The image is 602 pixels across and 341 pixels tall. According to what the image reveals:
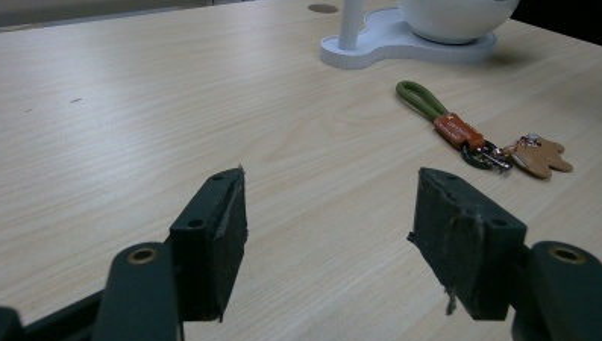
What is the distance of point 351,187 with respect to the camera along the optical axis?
21.3cm

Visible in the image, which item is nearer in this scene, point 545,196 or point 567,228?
point 567,228

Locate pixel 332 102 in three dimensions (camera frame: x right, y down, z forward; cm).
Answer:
(2.9, -6.1, 29.4)

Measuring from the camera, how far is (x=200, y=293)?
73 mm

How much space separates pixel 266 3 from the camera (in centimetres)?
51.4

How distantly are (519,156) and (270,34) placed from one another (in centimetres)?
31.1

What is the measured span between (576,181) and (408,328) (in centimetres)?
17.9

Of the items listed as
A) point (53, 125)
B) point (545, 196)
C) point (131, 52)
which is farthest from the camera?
point (131, 52)

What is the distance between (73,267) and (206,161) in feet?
0.317

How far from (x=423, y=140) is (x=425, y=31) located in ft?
0.594

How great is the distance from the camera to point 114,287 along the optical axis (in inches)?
2.33

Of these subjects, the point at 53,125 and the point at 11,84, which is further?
the point at 11,84

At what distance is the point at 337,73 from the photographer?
0.337m

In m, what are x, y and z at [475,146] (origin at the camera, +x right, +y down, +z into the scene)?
(0.128, -0.018, 0.239)

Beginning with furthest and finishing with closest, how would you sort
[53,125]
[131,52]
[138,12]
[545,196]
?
[138,12], [131,52], [53,125], [545,196]

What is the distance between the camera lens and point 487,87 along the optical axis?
0.332m

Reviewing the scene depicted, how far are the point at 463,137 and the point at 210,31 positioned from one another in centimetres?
32.8

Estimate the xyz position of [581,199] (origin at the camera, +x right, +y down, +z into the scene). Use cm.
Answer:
(18.6, 1.9, 21.4)

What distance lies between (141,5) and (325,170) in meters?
1.385

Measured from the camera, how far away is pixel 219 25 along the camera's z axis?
43.1 centimetres

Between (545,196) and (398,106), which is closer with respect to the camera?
(545,196)

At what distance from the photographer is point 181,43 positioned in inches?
15.08

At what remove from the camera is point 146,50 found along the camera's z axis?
1.186ft
